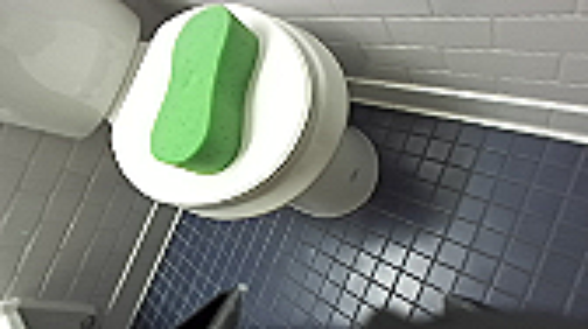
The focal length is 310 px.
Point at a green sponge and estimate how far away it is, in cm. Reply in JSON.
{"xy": [197, 131], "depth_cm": 37.8}
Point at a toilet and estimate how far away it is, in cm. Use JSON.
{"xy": [302, 166], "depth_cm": 40.3}
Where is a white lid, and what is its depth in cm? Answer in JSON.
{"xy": [278, 103], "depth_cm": 40.1}
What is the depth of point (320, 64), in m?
0.421
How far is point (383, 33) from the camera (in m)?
0.535
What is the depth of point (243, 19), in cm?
48.7
